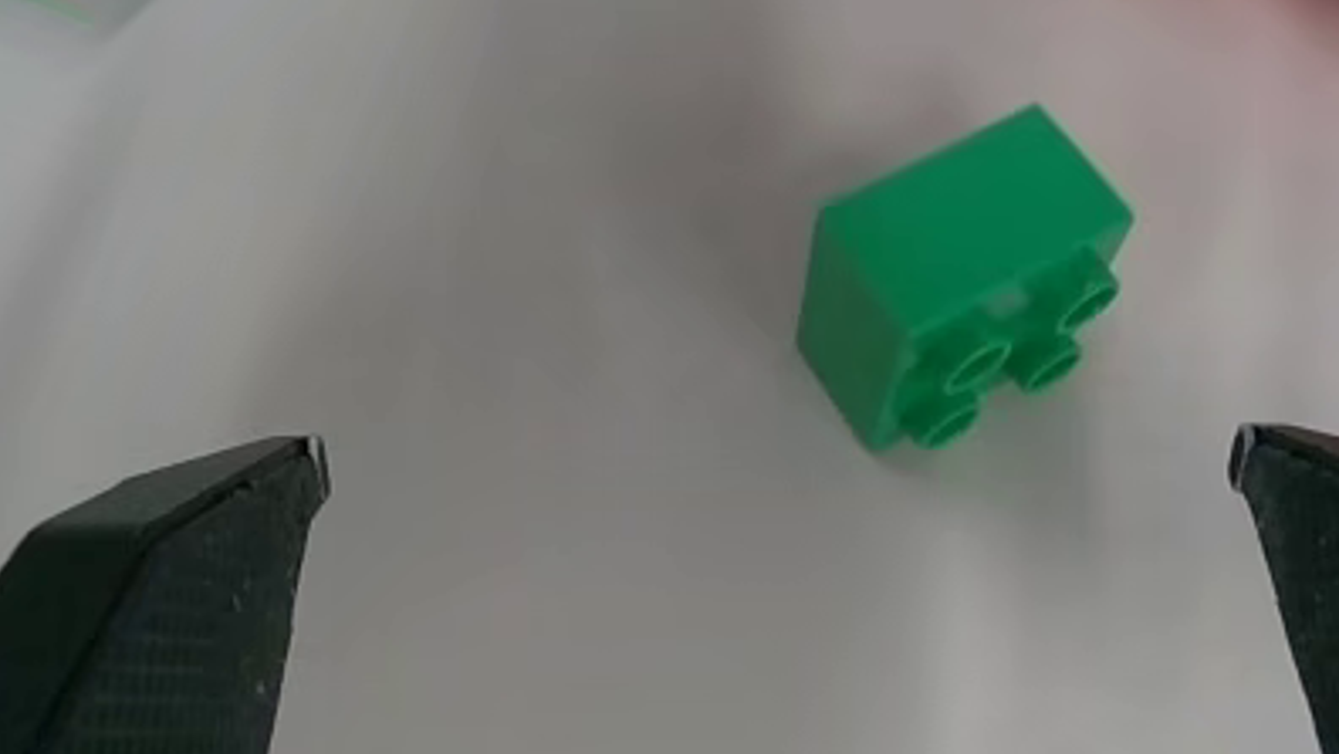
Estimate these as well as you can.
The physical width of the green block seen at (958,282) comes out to 4.2 cm.
